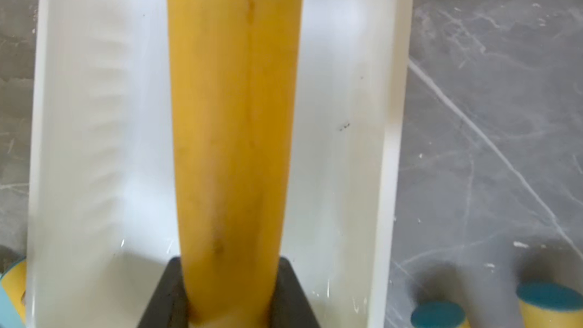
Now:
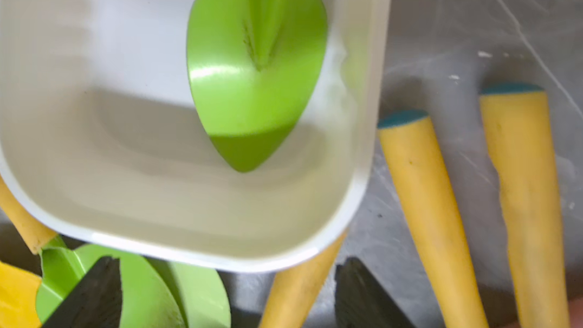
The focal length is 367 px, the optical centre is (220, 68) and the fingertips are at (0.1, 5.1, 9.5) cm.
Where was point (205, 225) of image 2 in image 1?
out of view
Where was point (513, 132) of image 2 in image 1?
out of view
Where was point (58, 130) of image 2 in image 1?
[87, 305]
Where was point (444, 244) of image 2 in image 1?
out of view
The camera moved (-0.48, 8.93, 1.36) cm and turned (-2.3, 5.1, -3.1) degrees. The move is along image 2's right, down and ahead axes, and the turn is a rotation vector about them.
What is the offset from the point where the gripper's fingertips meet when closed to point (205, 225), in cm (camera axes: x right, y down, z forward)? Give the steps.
Match in image 1: out of view, so can't triangulate
Depth ~ 16.7 cm
Right of the camera ~ -0.7 cm
Down from the camera ~ 6.7 cm
Offset = (right, down, depth) - fingertips = (-0.7, 6.7, 16.7) - (0.1, 5.1, 9.5) = (-0.8, 1.6, 7.2) cm
Is that point where the fingertips would close? no
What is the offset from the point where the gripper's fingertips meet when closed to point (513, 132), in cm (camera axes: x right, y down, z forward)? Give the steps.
Match in image 1: out of view, so can't triangulate
Depth ~ 16.3 cm
Right of the camera = (x - centre x) * depth / focal length = (513 - 220) * 16.3 / 367 = 13.0 cm
Down from the camera = (y - centre y) * depth / focal length = (132 - 68) * 16.3 / 367 = 2.8 cm
Offset = (right, down, depth) - fingertips = (13.0, 2.8, 16.3) - (0.1, 5.1, 9.5) = (12.9, -2.3, 6.8) cm
Is that point where the fingertips would close? no
